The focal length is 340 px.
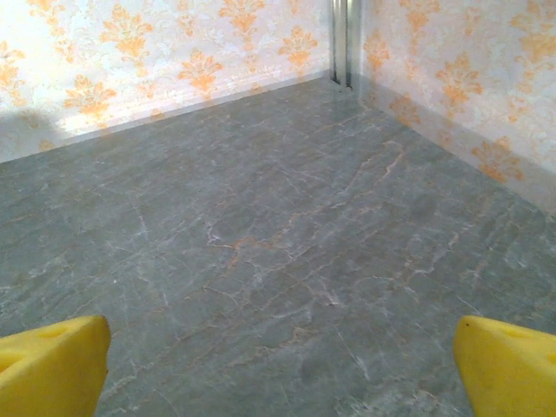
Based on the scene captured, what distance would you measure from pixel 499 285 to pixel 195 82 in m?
0.414

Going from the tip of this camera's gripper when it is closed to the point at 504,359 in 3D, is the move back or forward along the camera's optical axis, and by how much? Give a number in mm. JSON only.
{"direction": "back", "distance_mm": 18}

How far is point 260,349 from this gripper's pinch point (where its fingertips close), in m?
0.100

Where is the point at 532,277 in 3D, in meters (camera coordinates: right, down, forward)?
(0.148, 0.042, 0.198)

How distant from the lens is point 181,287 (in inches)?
8.70

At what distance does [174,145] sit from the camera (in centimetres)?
37.5

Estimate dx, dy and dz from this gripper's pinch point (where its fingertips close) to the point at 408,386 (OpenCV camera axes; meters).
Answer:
(0.060, 0.051, 0.067)

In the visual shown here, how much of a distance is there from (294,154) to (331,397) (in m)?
0.222

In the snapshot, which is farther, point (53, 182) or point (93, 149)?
point (93, 149)

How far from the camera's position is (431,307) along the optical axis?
191mm

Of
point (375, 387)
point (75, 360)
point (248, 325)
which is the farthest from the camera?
point (248, 325)

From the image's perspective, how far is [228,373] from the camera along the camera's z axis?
175 millimetres

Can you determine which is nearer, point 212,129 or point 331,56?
point 212,129

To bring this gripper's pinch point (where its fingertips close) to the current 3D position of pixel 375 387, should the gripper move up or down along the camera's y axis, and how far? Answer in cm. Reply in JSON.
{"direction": "down", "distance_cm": 5.2}

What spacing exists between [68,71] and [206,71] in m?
0.162

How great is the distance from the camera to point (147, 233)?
0.266 metres

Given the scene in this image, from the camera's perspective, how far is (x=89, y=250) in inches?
10.18

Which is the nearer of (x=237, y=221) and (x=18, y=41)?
(x=237, y=221)

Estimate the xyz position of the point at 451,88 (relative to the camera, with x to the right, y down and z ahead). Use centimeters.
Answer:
(18.0, -12.5, 35.7)

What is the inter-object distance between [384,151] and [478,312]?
0.568ft

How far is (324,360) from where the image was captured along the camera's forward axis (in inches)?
6.89

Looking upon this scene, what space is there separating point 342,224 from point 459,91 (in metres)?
0.216

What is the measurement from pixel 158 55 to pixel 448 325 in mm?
425

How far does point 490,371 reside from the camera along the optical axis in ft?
0.262

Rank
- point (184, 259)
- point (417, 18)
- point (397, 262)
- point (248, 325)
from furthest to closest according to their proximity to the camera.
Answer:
point (417, 18)
point (184, 259)
point (397, 262)
point (248, 325)

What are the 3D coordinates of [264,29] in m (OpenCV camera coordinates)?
(-0.023, -0.235, 0.452)

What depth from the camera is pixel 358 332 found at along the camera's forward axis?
0.604ft
